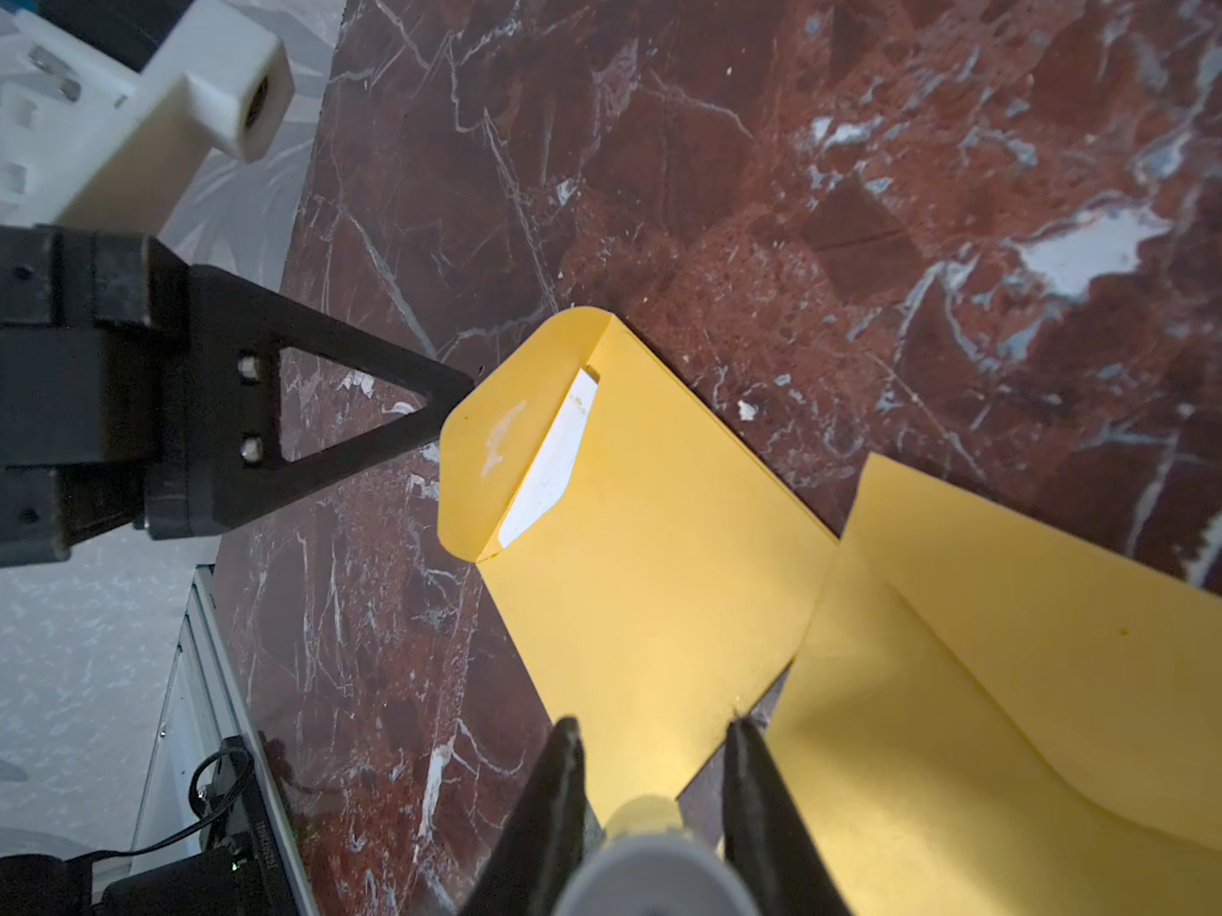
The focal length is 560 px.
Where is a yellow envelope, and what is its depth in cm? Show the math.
Location: (655, 589)
Edges: (455, 410), (748, 708)
Size in the image = √((748 - 455)² + (708 - 410)²) = 418 px
Actual size ≈ 12.7 cm
Depth = focal length · actual size / size in the image = 560 · 12.7 / 418 = 17.0 cm
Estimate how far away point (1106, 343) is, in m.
0.104
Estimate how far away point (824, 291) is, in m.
0.143
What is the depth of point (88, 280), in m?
0.118
